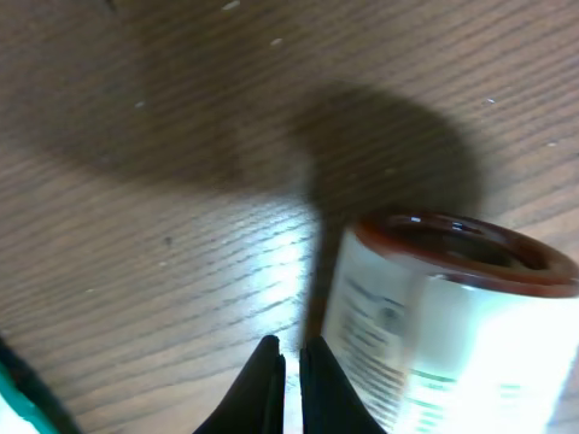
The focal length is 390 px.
Along the camera's viewing axis, the surface at 56,21 is 4.9 inches out.
Measured point to point, the surface at 525,119 and the surface at 463,78 are 1.1 inches apart.
Along the camera's viewing axis, the surface at 296,58 is 5.1 inches out.
The distance from the camera to the surface at 463,78 comes out to 5.2 inches.
From the viewpoint of this photo, the surface at 351,50 is 5.1 inches away.
The surface at 454,179 lies at a distance from the surface at 577,41 of about 2.3 inches.
The surface at 351,50 and the surface at 296,58 sit about 0.7 inches from each other.
